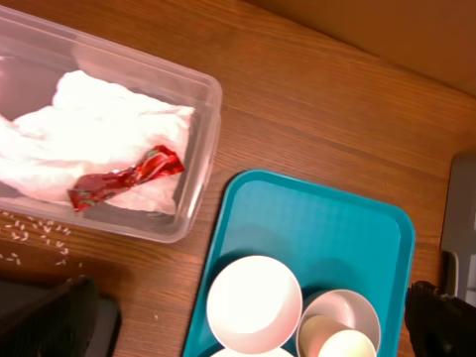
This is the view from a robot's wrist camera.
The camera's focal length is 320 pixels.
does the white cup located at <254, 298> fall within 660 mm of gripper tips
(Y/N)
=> Y
